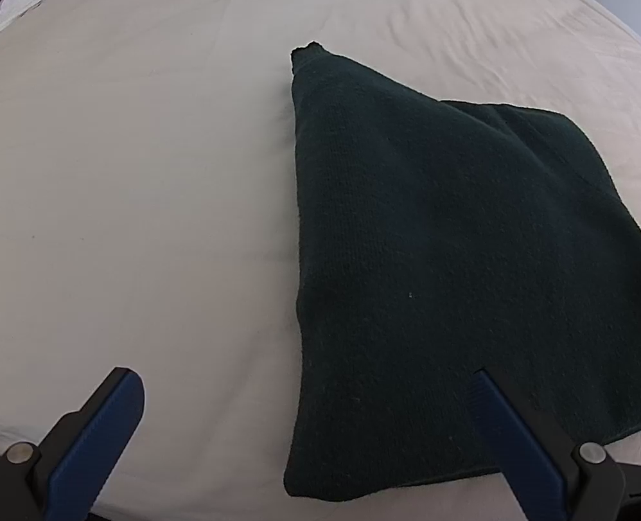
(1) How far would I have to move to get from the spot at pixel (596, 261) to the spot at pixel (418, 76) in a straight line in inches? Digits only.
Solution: 9
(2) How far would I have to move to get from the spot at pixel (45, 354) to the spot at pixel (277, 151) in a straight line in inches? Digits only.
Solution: 8
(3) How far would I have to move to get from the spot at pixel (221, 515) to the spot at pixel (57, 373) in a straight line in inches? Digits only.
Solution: 5
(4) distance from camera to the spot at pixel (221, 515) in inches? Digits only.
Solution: 6
